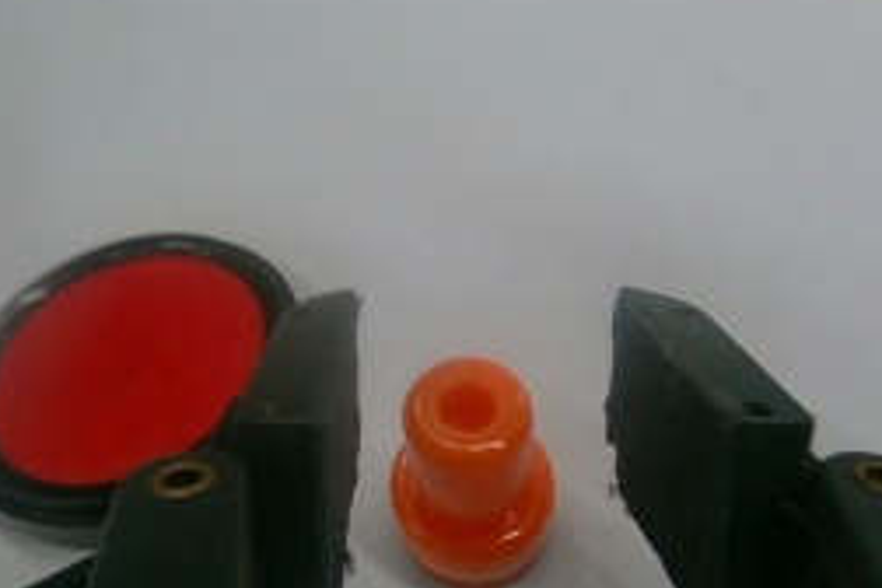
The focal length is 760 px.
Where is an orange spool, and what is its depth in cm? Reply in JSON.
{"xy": [474, 474], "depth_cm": 10.7}
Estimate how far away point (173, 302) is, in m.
0.157
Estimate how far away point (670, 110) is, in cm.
20.0
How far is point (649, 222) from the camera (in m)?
0.174
